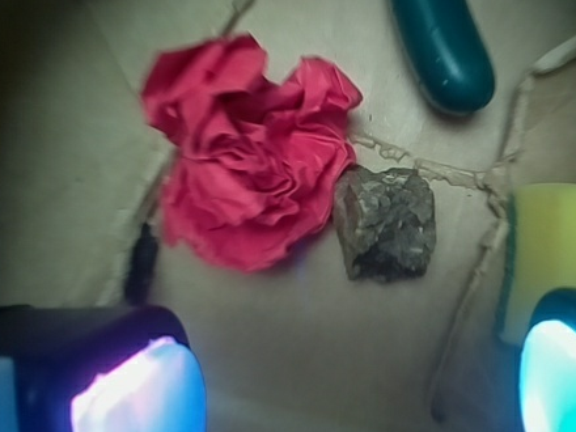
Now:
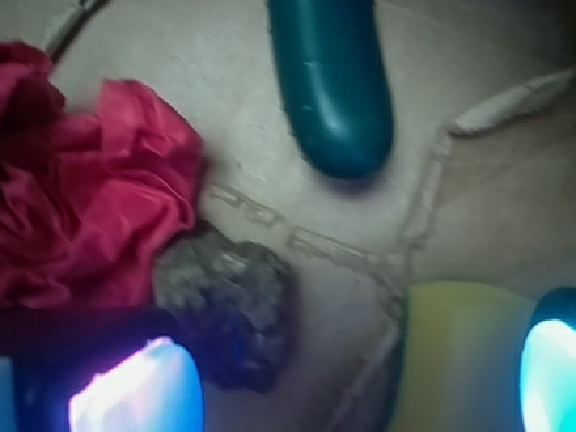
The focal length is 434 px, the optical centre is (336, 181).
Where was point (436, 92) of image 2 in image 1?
[510, 48]
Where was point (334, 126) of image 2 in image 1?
[457, 73]
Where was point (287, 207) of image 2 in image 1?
[411, 145]
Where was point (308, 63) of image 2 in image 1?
[432, 31]
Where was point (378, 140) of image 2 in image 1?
[487, 81]
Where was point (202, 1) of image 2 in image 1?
out of view
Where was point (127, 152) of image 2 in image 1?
[318, 108]
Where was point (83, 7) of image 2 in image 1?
[235, 9]
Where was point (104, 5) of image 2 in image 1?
[250, 6]
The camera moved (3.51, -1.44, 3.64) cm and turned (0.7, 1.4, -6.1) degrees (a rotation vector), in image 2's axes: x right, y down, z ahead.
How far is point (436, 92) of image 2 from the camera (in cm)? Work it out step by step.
Match in image 1: (510, 48)
Lens distortion: small
Without the rotation = (510, 48) rotated by (-0.7, -1.4, 6.1) degrees = (510, 73)
Disparity in x = 510 - 436 = 74 px
Pixels from centre = 510 - 336 = 174 px
Depth = (focal length * move right - pixels from centre * move ahead) / disparity = (434 * 3.51 - 174 * 3.64) / 74 = (1523.34 - 633.36) / 74 = 889.98 / 74 = 12.0 cm
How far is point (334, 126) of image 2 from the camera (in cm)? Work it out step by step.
Match in image 1: (457, 73)
Lens distortion: small
Without the rotation = (457, 73) rotated by (-0.7, -1.4, 6.1) degrees = (456, 92)
Disparity in x = 456 - 334 = 122 px
Pixels from centre = 456 - 336 = 120 px
Depth = (focal length * move right - pixels from centre * move ahead) / disparity = (434 * 3.51 - 120 * 3.64) / 122 = (1523.34 - 436.8) / 122 = 1086.54 / 122 = 8.9 cm
